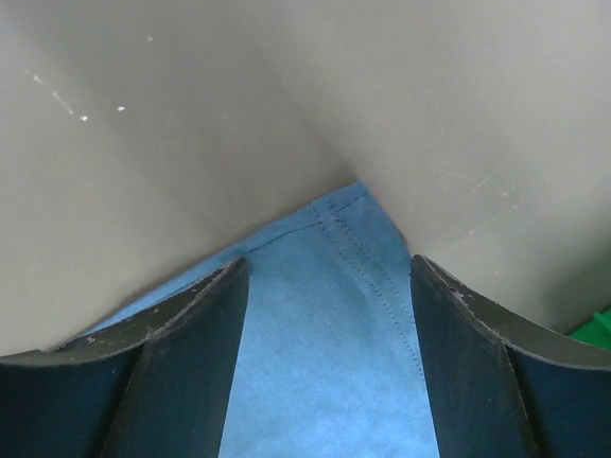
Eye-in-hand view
Q1. Estimate the straight-line distance from the gripper tips to the blue cloth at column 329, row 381.
[A] 5.6 centimetres
[B] 3.3 centimetres
A1. A

